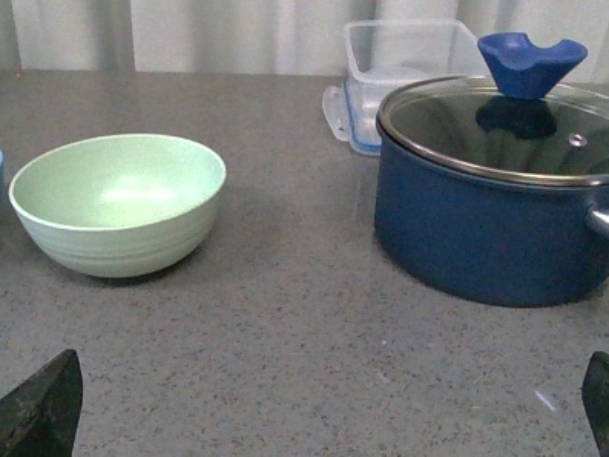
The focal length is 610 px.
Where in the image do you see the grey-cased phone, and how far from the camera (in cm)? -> I don't see the grey-cased phone anywhere in the frame.
